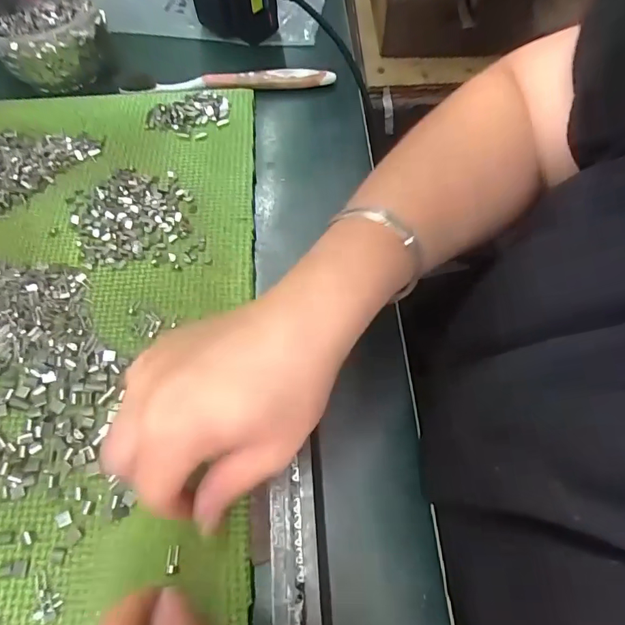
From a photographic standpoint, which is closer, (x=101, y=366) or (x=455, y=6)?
(x=101, y=366)

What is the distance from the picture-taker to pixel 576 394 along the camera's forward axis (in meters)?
0.153

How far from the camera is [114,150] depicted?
35.4 cm

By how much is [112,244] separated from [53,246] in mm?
43

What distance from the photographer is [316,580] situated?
0.196 m

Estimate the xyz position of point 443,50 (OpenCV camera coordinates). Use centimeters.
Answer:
(12.4, -24.8, 42.3)

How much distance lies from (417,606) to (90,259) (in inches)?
11.06

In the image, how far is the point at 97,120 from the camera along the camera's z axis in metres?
0.369

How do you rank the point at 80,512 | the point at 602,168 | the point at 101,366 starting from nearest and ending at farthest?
1. the point at 602,168
2. the point at 80,512
3. the point at 101,366

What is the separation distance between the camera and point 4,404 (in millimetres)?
254

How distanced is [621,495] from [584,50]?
222mm

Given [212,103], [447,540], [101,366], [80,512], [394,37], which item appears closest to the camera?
[447,540]

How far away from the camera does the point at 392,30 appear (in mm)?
402

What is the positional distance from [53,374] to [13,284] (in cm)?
7.2

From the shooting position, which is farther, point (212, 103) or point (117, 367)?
point (212, 103)

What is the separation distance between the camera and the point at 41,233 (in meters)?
0.314

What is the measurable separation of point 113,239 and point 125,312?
2.33 inches

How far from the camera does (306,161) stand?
36.3 centimetres

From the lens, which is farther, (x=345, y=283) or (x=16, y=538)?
(x=16, y=538)

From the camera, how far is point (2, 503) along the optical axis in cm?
23.1

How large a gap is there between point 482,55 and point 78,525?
490 mm

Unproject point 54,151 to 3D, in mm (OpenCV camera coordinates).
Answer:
(-201, -125, 347)

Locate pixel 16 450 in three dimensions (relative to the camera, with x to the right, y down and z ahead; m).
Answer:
(-0.160, 0.075, 0.242)
